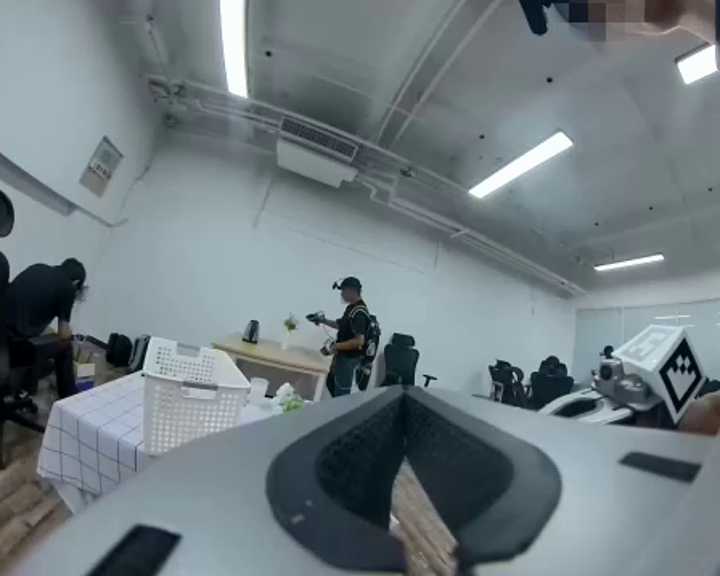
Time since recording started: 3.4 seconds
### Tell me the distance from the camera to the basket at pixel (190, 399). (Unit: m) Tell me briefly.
Around 0.49 metres.

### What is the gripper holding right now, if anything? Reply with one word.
Nothing

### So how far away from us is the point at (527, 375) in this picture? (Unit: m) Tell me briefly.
Its depth is about 3.95 metres.

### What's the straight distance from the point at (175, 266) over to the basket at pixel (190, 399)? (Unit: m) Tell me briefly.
roughly 2.94 metres

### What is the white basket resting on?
The white basket is on a table covered with a white checked tablecloth.

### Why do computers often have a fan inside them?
A fan moves air over the hot parts to keep them from overheating.

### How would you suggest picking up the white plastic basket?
Grip it by the handle openings near its rim and lift it slowly, keeping it level.

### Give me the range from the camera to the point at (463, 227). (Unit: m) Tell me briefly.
The depth is 3.08 metres.

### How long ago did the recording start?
The recording started 3.4 seconds ago.

